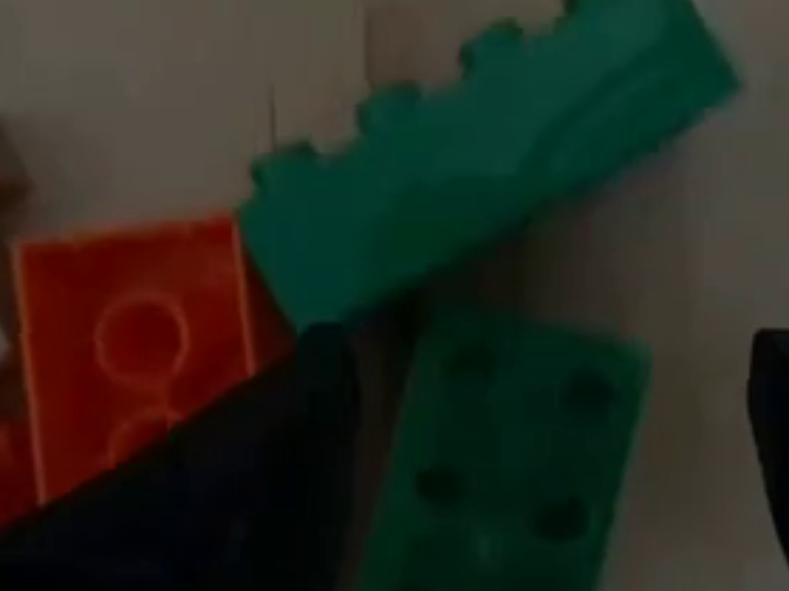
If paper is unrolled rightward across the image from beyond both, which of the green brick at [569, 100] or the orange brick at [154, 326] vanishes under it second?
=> The green brick.
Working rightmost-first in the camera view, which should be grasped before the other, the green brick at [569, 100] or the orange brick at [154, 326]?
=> The green brick.
